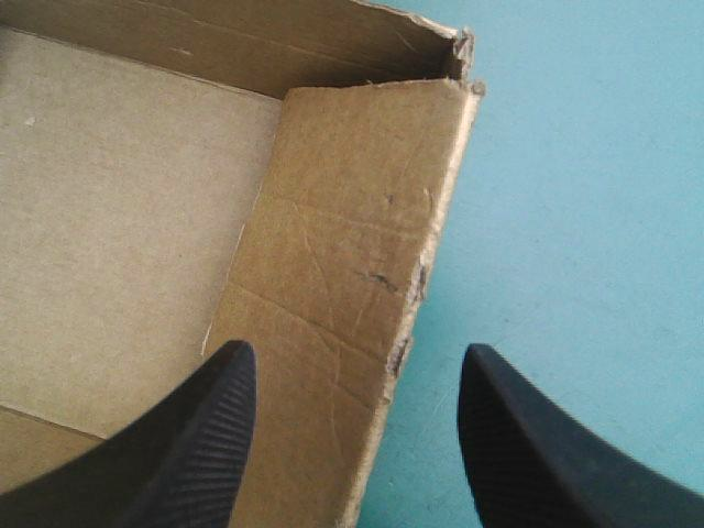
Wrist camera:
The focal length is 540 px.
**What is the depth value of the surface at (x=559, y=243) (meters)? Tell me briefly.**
Along the camera's viewing axis, the surface at (x=559, y=243) is 0.253 m out.

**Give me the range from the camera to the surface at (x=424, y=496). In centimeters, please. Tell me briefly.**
The depth of the surface at (x=424, y=496) is 25.3 cm.

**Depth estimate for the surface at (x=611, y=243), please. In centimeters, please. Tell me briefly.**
The camera is separated from the surface at (x=611, y=243) by 25.1 cm.

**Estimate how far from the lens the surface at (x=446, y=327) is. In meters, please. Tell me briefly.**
The camera is separated from the surface at (x=446, y=327) by 0.255 m.

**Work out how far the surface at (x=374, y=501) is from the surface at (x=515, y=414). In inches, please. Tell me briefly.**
Between the surface at (x=374, y=501) and the surface at (x=515, y=414), the distance is 7.5 in.

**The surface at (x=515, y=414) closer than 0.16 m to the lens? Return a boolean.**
True

